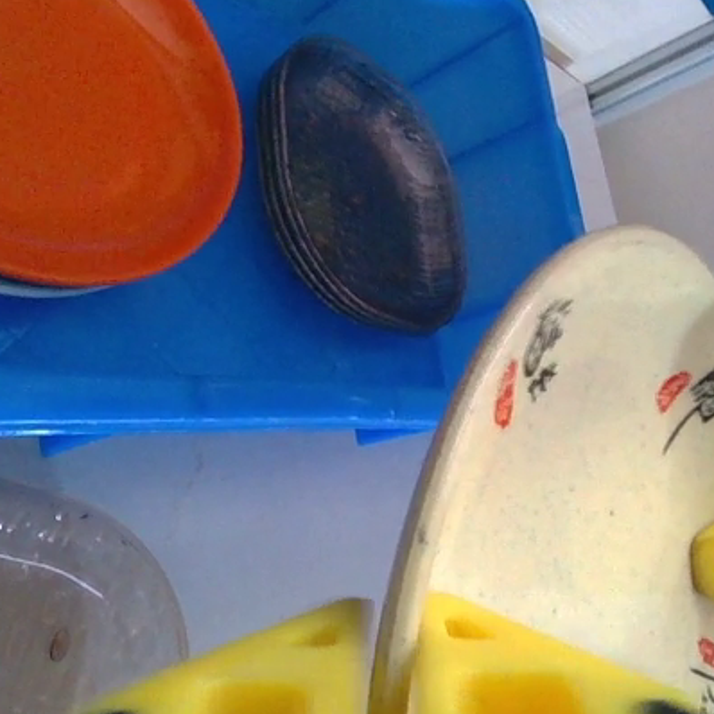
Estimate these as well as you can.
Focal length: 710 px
After a 33 mm push forward along its pointing axis, is the end effector still shy of the cream plate at (x=603, y=433)? True or false?
True.

Along the gripper's pointing direction, how far is the fingertip plane from the blue plastic bin at (x=221, y=343)? Report lengths in millimeters.
200

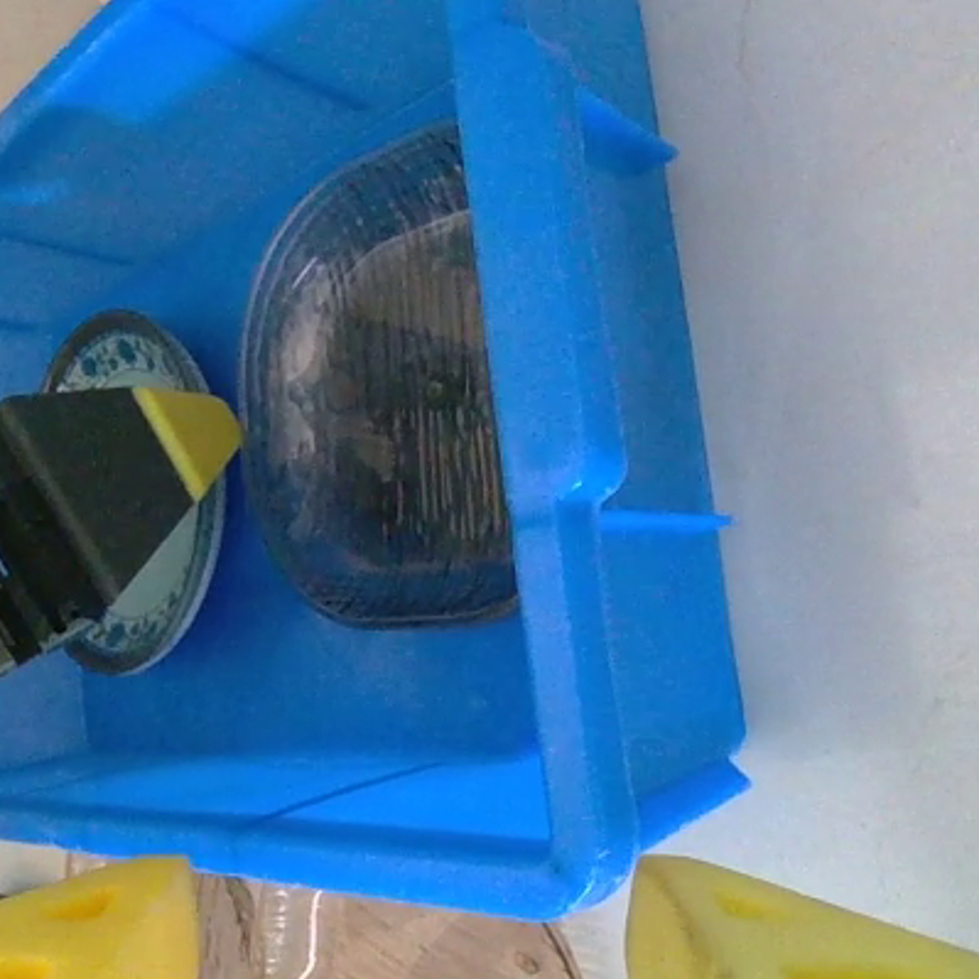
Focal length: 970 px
After a 440 mm push forward along its pointing axis, is the end effector still shy of the round teal-patterned plate at (x=119, y=349)? True or false?
False.

Along the gripper's pointing direction, how far is the fingertip plane from the bright blue plastic bin at (x=369, y=806)? Report lengths in millimeters.
125

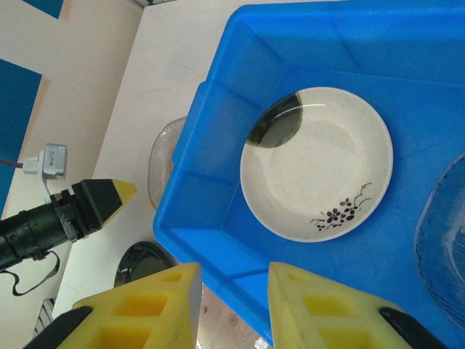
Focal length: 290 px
After a 250 mm push forward along its pointing axis, is the end effector still shy of the bright blue plastic bin at (x=394, y=54)? True or false?
False.

Along the gripper's pointing direction, how far is the fingertip plane from the round cream plate at (x=317, y=158)? Report lengths in millimeters.
193

